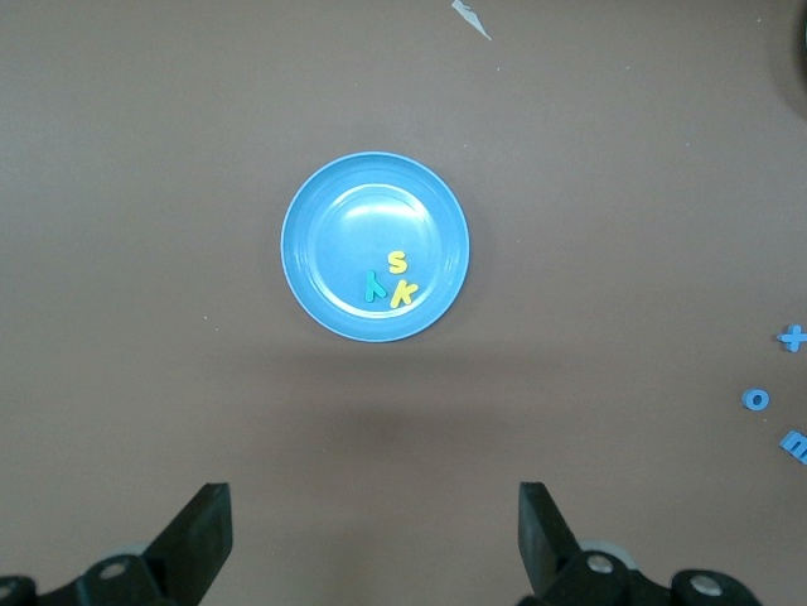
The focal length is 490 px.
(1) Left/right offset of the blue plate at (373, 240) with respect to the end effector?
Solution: The TCP must translate sideways to align with the blue plate at (373, 240), by 2.7 cm left.
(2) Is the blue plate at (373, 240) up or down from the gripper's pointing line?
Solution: In the gripper's frame, pointing straight at the blue plate at (373, 240) requires the gripper to move up.
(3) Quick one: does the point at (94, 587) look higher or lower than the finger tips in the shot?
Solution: The point at (94, 587) is lower in the shot.
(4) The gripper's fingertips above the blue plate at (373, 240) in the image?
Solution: No.
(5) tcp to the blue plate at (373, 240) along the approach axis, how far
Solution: Projected onto the approach axis, the distance from the fingertips to the blue plate at (373, 240) comes to 37.4 cm.
